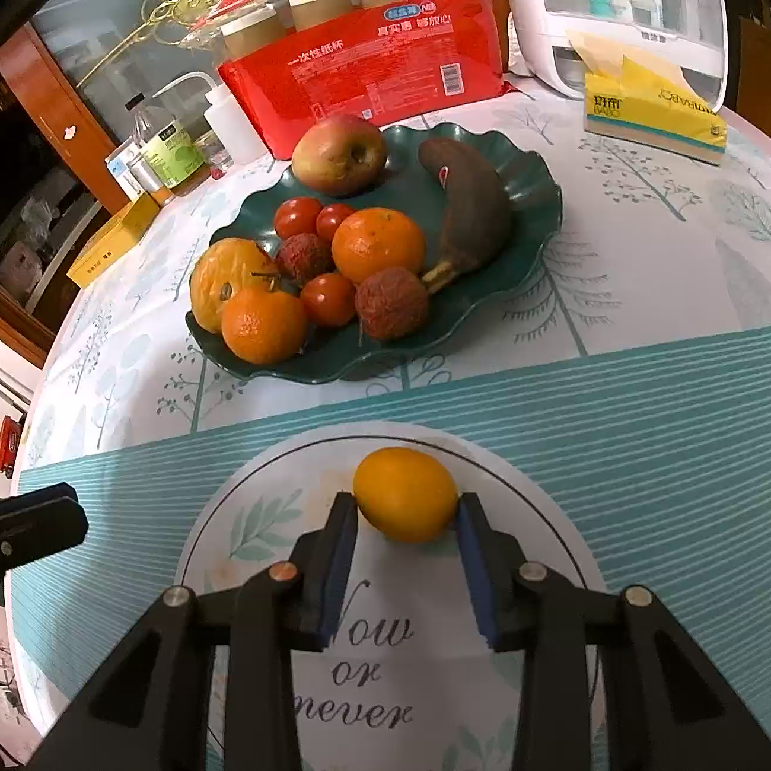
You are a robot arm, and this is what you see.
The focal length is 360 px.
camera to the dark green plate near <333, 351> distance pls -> around 16.3 centimetres
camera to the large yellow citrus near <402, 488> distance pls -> around 11.2 centimetres
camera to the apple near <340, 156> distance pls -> around 19.6 centimetres
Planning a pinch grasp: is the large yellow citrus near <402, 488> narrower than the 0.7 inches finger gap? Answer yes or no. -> no
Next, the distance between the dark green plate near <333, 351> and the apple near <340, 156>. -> around 14.6 centimetres
